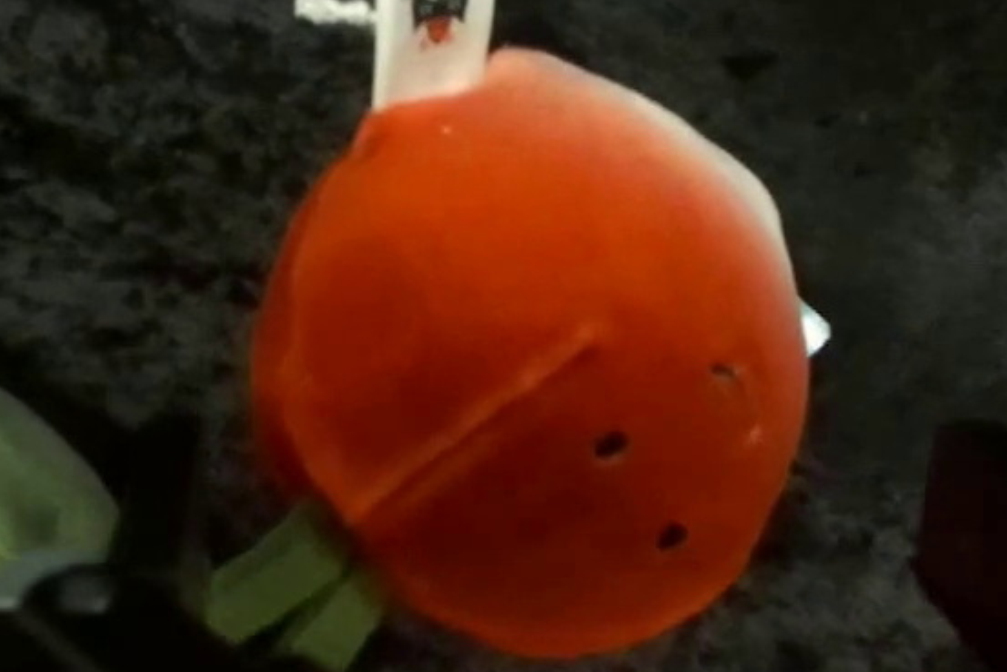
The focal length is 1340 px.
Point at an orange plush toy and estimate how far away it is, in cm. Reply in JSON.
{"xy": [534, 345], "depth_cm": 14.8}
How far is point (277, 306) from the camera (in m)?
0.17
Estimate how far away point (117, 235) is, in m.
0.22
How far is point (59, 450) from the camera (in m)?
0.19
